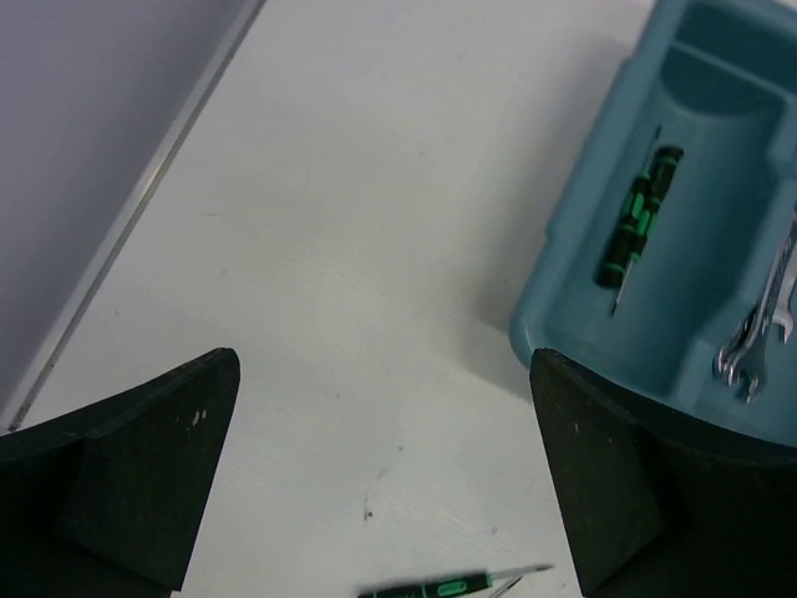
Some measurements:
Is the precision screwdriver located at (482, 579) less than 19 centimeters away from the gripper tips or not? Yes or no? no
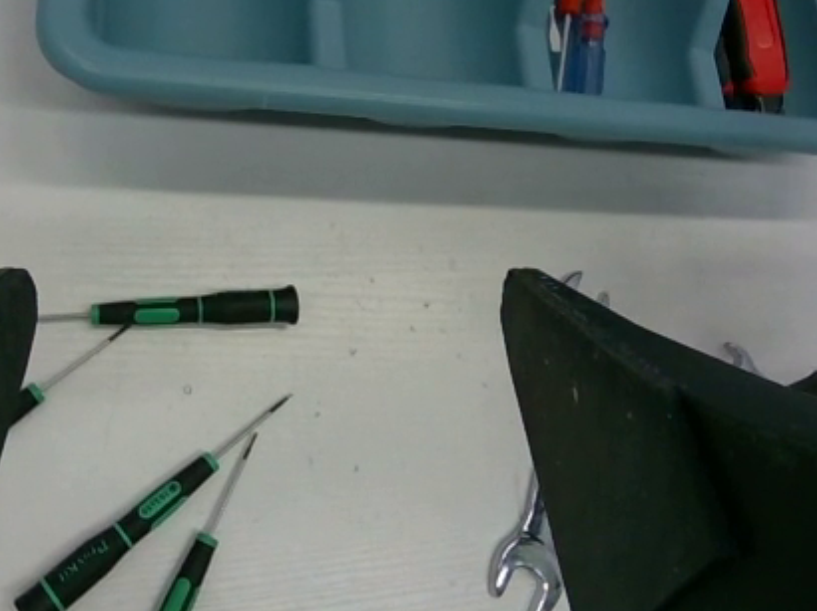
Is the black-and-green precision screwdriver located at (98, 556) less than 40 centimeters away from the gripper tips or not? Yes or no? yes
